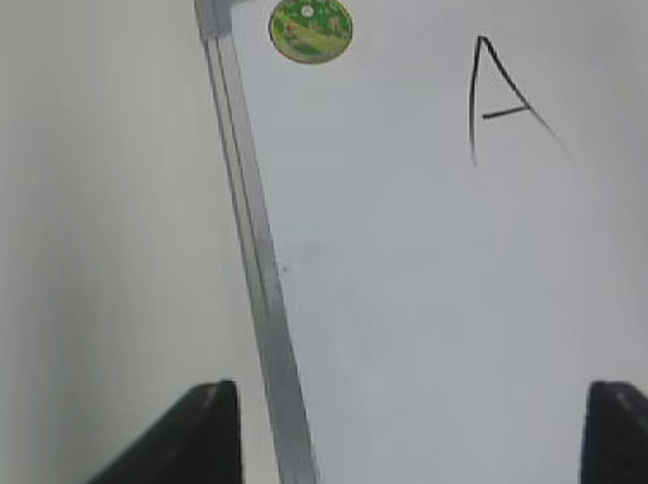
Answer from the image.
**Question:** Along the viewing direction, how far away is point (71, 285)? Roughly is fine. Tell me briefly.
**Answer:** Around 0.50 metres.

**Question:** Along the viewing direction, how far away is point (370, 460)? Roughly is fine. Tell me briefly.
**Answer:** Around 0.47 metres.

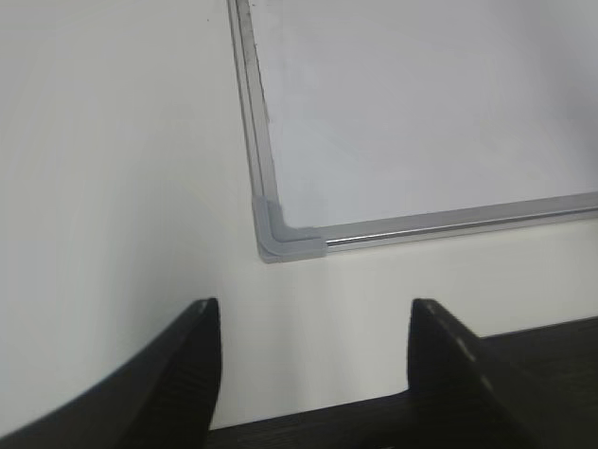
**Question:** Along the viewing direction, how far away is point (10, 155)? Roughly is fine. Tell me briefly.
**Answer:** Around 0.36 metres.

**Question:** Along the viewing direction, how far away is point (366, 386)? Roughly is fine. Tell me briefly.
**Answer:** Around 0.30 metres.

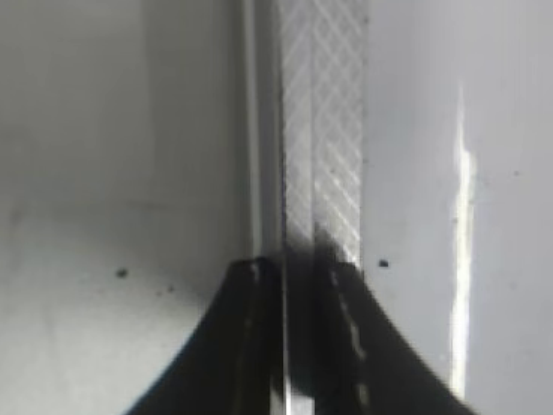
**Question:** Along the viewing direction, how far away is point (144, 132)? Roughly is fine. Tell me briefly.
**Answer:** Around 0.11 metres.

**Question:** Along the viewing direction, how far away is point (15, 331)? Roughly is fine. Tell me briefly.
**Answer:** Around 0.12 metres.

